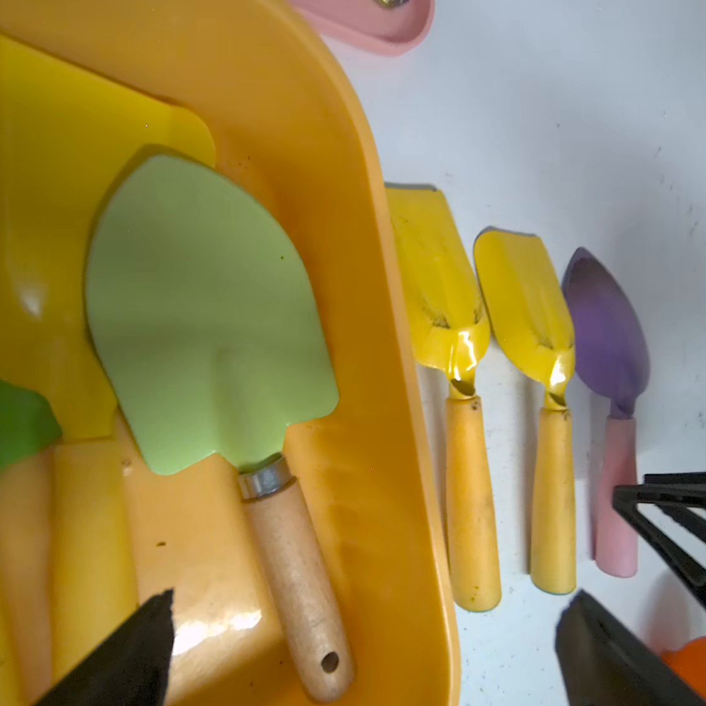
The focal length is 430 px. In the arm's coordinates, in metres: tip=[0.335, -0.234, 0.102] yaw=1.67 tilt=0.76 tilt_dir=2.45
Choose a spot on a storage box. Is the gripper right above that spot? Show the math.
Storage box: pixel (388, 523)
Where the gripper would land: (262, 526)
Error right in the image ≈ 0.037 m
Error up in the image ≈ 0.000 m
Image right, in the arm's axes = (cos(yaw), sin(yaw)) = (cos(1.67), sin(1.67)) = (-0.099, 0.995)
Image up, in the arm's axes = (-sin(yaw), cos(yaw)) = (-0.995, -0.099)
Move = error right * image right + error up * image up = 0.037 * (-0.099, 0.995) + 0.000 * (-0.995, -0.099) = (-0.004, 0.037) m
New position = tip + move = (0.335, -0.234) + (-0.004, 0.037) = (0.331, -0.197) m
Distance to move = sqrt((-0.004)^2 + 0.037^2) = 0.037 m
Lined up (within 0.02 m)? 0.037 >= 0.02, so no
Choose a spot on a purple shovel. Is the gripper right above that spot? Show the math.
Purple shovel: pixel (605, 326)
Where the gripper would land: (262, 526)
Error right in the image ≈ 0.227 m
Error up in the image ≈ 0.082 m
Image right, in the arm's axes = (cos(yaw), sin(yaw)) = (cos(1.67), sin(1.67)) = (-0.099, 0.995)
Image up, in the arm's axes = (-sin(yaw), cos(yaw)) = (-0.995, -0.099)
Move = error right * image right + error up * image up = 0.227 * (-0.099, 0.995) + 0.082 * (-0.995, -0.099) = (-0.104, 0.218) m
New position = tip + move = (0.335, -0.234) + (-0.104, 0.218) = (0.231, -0.016) m
Distance to move = sqrt((-0.104)^2 + 0.218^2) = 0.242 m
Lined up (within 0.02 m)? 0.242 >= 0.02, so no
